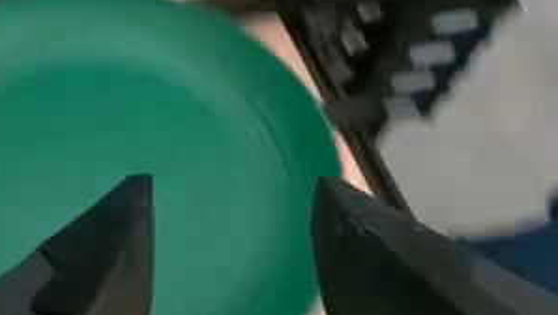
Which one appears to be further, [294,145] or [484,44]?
[484,44]

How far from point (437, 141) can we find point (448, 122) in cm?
6.7

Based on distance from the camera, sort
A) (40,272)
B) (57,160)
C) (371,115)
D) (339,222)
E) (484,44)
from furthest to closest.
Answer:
(484,44), (371,115), (57,160), (339,222), (40,272)

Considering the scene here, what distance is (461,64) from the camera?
0.643 meters

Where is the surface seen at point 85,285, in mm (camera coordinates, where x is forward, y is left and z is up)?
(65, 21, -14)

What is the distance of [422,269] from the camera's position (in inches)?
2.93

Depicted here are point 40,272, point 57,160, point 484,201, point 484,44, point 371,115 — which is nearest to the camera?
point 40,272

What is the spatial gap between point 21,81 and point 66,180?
0.218 feet

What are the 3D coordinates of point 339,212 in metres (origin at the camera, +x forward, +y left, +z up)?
(0.092, -0.008, -0.008)

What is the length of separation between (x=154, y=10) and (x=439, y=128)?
1130mm

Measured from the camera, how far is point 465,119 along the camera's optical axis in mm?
1451

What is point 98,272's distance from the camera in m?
0.068

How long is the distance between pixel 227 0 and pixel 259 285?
0.247 m

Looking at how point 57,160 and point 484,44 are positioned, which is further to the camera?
point 484,44

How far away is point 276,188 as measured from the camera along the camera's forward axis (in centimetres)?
35.4

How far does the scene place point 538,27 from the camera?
1.689 metres

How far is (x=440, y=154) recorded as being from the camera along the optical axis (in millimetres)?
1376

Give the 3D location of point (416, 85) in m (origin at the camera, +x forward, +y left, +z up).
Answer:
(0.647, -0.135, 0.075)

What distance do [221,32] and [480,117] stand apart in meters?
1.190

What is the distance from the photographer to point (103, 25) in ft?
1.167

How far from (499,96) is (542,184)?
23.1 centimetres

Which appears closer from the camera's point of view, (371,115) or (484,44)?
(371,115)

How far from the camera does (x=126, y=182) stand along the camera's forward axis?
100 mm
